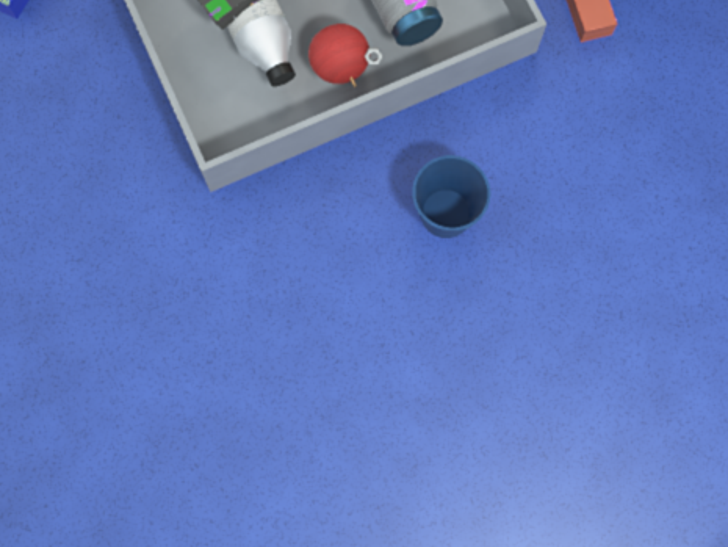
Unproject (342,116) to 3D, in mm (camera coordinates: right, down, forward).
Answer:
(-23, -166, 1233)

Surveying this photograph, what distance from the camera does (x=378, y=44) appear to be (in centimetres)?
131.2

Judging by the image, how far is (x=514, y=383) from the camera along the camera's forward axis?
1232mm

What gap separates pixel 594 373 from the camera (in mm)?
1235

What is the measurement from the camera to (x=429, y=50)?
4.301ft

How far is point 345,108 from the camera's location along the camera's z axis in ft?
4.00

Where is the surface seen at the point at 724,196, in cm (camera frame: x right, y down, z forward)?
(40.0, -8.5, 127.8)

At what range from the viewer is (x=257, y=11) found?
1254mm

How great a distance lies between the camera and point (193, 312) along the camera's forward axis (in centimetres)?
124.7

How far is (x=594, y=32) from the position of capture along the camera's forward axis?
4.250 feet

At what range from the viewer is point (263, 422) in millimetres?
1223
